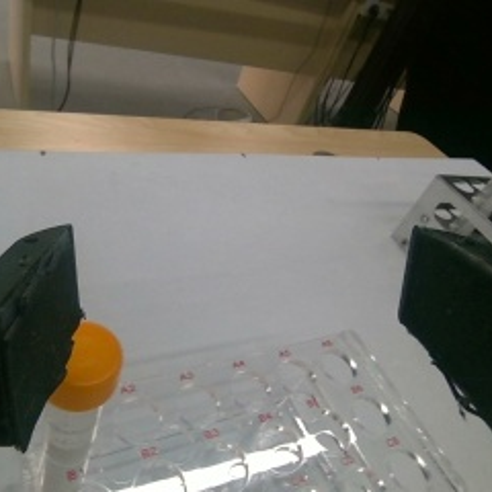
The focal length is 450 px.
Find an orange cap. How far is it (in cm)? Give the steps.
Pixel: (87, 386)
Endpoints: (75, 411), (106, 329)
Span in pixels = √((106 - 75)² + (411 - 329)²) = 88 px
Actual span ≈ 2.1 cm
Depth = focal length × actual span / span in pixels = 450 × 2.1 / 88 = 10.7 cm
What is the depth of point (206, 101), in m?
2.176
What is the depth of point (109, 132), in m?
0.461
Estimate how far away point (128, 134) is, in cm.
46.9
